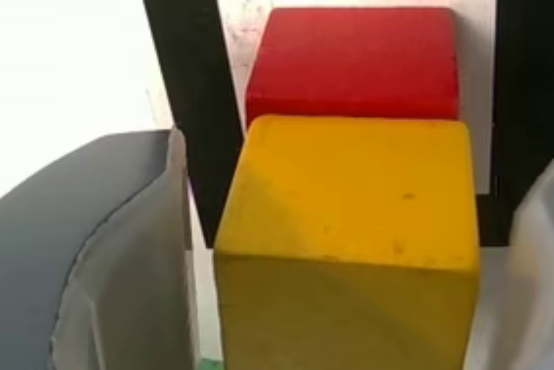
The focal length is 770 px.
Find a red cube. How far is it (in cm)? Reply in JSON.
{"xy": [327, 61], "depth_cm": 15.5}
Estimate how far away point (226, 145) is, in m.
0.21
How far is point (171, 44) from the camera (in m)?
0.19
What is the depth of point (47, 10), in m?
0.19
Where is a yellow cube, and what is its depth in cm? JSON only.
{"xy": [345, 257], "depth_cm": 11.4}
